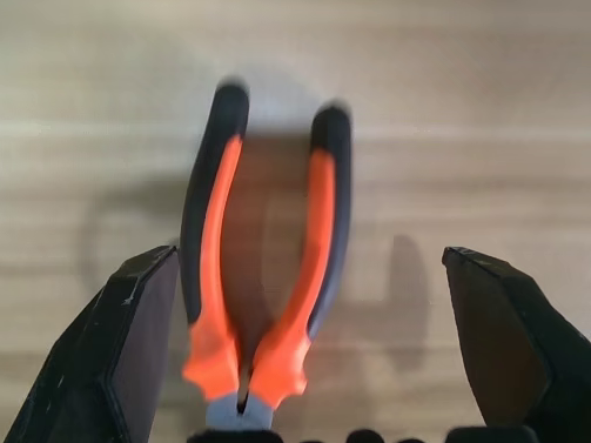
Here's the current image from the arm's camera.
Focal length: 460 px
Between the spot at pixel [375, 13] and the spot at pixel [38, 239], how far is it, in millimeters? Approx. 144 mm.
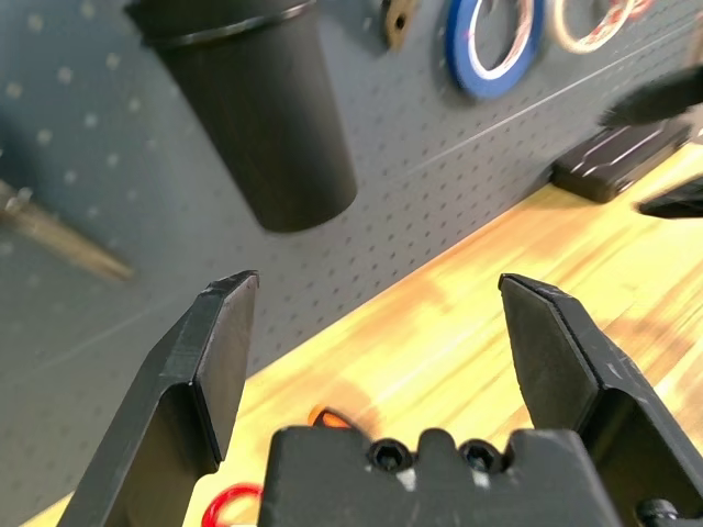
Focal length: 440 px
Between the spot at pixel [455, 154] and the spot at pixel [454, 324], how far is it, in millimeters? Approx. 170 mm.
